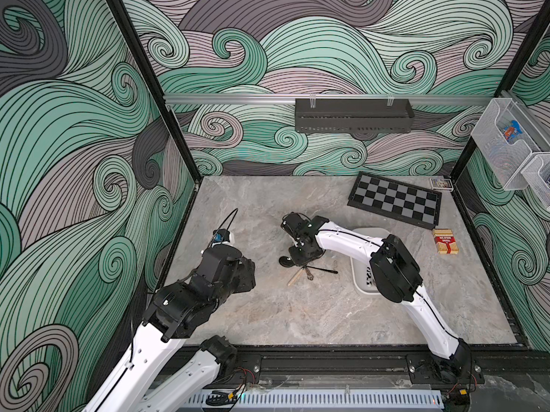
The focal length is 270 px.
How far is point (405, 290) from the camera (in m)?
0.590
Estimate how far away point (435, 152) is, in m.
1.185
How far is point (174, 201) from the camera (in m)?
1.095
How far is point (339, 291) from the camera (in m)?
0.898
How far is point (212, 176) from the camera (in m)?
1.266
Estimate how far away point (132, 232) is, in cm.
83.7
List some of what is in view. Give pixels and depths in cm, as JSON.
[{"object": "black grey chessboard box", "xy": [379, 195], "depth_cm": 112.0}]
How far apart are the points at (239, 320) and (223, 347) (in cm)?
17.4
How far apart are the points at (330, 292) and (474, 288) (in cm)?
48.4
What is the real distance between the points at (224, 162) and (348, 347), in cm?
89.1
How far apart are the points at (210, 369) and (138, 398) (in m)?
0.209
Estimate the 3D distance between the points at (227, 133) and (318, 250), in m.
0.665
